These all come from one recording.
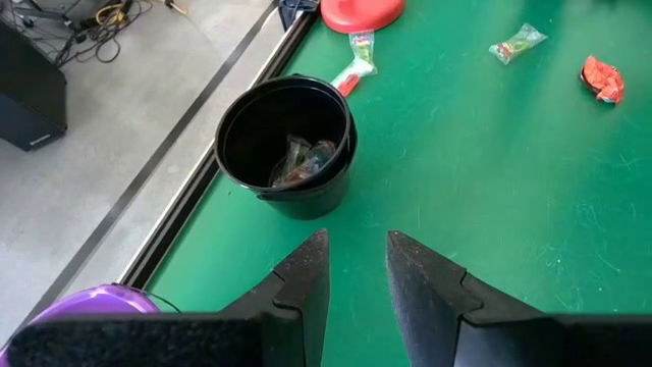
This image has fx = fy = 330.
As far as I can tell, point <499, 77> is 1.5 ft from the camera.
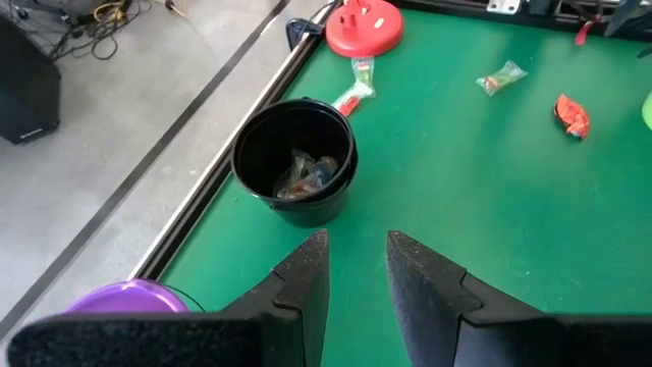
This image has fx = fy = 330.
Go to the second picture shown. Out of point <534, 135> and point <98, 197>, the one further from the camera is point <98, 197>.
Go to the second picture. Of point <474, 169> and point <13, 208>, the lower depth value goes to point <474, 169>.
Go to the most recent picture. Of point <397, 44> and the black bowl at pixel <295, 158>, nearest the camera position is the black bowl at pixel <295, 158>.
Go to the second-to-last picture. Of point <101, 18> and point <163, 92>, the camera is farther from point <101, 18>.
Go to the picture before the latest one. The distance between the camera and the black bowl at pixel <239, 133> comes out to 1.3 ft.
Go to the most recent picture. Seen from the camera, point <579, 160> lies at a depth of 1.5 ft.
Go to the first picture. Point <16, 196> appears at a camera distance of 5.8 ft.
